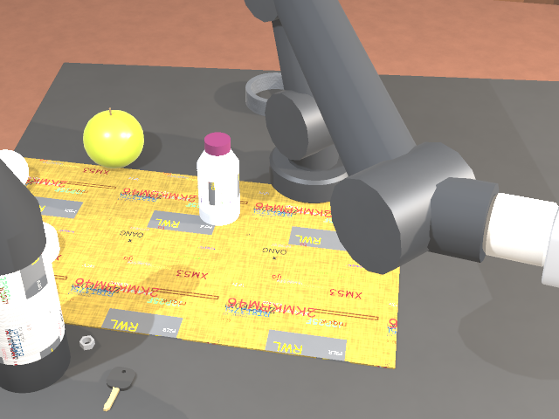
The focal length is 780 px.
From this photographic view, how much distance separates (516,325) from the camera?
815mm

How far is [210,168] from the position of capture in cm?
88.2

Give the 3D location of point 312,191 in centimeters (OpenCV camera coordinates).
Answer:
(4.0, -2.2, 95.1)

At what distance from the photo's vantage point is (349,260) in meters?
0.885

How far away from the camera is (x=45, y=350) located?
0.708m

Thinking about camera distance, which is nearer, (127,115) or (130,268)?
(130,268)

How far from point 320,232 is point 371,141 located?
27.5cm

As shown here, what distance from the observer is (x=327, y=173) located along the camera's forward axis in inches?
37.74

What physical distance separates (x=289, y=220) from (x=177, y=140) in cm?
23.2

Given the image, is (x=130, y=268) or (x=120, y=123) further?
(x=120, y=123)

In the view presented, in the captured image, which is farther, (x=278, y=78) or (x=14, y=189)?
(x=278, y=78)

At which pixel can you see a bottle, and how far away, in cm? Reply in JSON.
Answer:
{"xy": [3, 254], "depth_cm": 62.4}

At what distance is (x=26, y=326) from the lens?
2.224 feet

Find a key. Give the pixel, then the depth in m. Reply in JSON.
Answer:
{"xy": [119, 383], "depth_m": 0.734}

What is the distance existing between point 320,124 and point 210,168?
0.137 metres

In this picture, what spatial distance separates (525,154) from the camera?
1.068m

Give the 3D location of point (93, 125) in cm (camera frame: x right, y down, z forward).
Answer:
(-23.5, -10.7, 97.7)

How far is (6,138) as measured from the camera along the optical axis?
2256 millimetres
